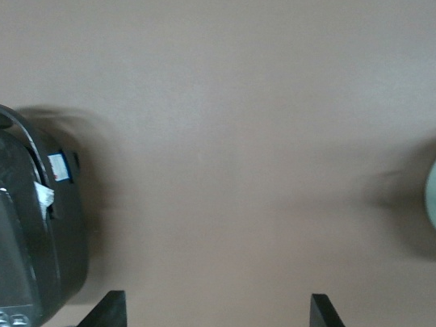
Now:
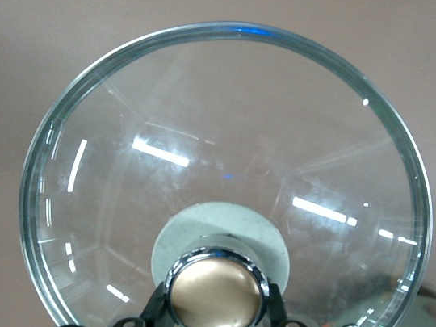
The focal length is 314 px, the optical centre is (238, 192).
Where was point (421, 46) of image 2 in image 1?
out of view
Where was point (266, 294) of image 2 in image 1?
moved
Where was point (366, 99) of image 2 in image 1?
out of view
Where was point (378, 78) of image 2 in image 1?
out of view
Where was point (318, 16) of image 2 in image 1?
out of view
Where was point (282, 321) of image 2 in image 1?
on the gripper
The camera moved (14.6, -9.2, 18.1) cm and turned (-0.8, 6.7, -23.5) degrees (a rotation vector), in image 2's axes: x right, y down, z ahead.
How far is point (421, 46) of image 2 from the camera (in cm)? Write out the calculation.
Match in image 1: out of view, so can't triangulate
Depth ≈ 37.1 cm
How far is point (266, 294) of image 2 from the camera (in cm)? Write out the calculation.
Match in image 1: it moved, so can't triangulate
Depth ≈ 13.5 cm
